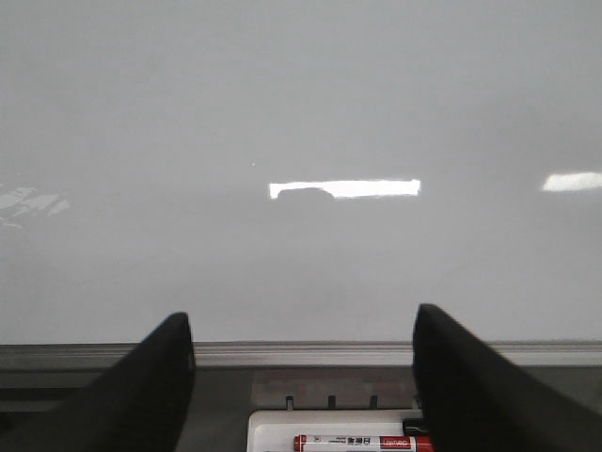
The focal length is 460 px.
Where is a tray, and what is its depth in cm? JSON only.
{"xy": [282, 429], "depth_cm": 43.7}
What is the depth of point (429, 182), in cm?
32.6
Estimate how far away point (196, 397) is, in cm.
42.9
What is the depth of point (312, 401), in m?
0.438
